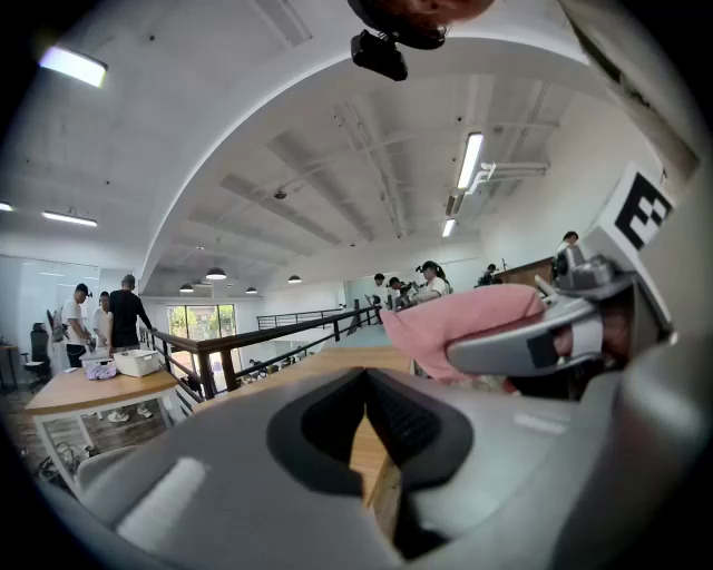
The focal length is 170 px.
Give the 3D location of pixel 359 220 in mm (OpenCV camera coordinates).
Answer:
(-67, -2056, 5217)

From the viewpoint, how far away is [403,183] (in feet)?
11.232

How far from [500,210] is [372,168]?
13.193 ft

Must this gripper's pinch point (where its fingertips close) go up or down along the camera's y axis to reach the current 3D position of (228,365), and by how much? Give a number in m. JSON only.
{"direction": "down", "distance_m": 0.436}

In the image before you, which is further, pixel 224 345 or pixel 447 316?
pixel 224 345

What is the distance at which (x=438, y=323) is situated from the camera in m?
0.123

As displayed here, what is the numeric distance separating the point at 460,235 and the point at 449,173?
3159mm

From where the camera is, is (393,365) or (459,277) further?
(459,277)

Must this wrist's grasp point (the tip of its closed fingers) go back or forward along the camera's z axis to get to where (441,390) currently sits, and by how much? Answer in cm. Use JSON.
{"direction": "back", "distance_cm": 4.2}

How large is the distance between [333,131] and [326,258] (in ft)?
16.337

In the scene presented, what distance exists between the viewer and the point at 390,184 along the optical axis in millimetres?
3269

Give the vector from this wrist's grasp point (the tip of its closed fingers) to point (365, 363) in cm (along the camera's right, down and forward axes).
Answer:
(2.1, 45.4, 90.7)

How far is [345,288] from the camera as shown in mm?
6567

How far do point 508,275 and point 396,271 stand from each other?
142.42 inches

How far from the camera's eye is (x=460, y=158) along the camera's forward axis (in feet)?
8.007

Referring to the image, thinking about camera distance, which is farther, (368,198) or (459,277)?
(459,277)

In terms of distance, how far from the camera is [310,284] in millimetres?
6728

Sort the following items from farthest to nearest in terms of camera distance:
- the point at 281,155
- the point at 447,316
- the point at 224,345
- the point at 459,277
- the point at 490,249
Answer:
the point at 459,277, the point at 490,249, the point at 281,155, the point at 224,345, the point at 447,316

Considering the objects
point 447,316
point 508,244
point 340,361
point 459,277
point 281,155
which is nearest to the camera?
point 447,316

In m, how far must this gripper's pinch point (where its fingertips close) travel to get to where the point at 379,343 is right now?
1.484

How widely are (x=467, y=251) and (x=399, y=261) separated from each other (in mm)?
2524

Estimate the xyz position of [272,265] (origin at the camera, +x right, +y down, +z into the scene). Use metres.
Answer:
(-3.999, -0.858, 7.012)

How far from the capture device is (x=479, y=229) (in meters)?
5.306

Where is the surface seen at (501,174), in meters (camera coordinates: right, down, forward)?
(2.751, -2.169, 2.354)

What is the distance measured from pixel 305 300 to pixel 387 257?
3679mm

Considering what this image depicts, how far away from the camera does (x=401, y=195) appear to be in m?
3.899

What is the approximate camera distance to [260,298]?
23.199 ft
